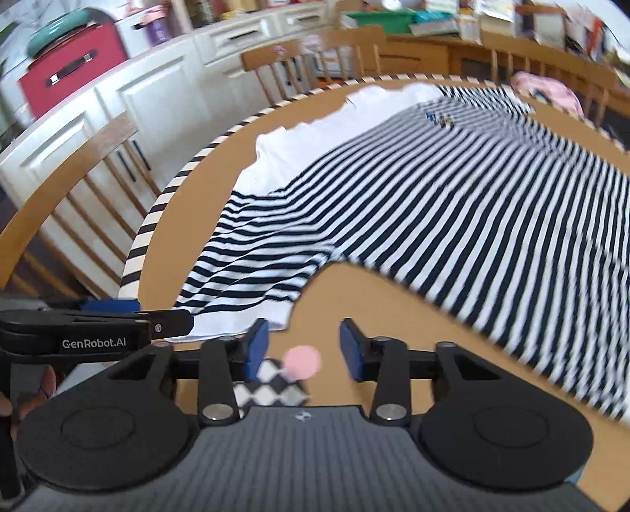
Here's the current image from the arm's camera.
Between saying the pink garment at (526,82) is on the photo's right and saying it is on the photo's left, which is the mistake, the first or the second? The second.
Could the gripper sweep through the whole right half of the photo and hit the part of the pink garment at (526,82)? Yes.
